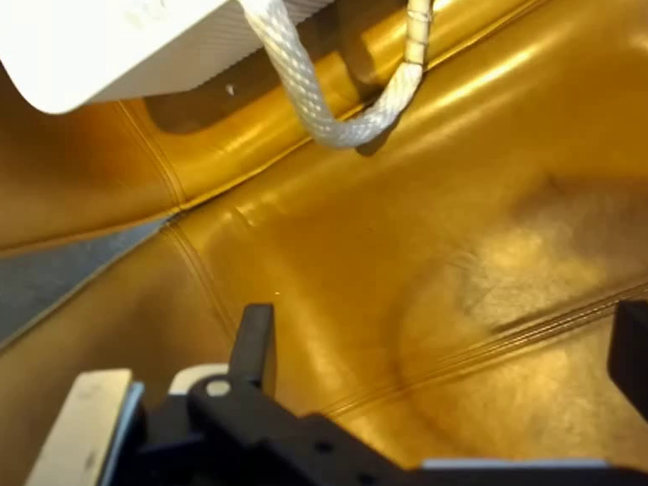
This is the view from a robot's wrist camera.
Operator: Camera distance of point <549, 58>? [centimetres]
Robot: Approximately 42.6 centimetres
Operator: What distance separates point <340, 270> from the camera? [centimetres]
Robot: Approximately 49.8 centimetres
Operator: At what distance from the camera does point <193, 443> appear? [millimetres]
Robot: Approximately 111 millimetres
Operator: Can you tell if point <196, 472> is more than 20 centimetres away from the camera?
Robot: No
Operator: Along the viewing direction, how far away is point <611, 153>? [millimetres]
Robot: Approximately 433 millimetres
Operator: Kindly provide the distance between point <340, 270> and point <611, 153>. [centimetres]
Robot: Approximately 21.7 centimetres
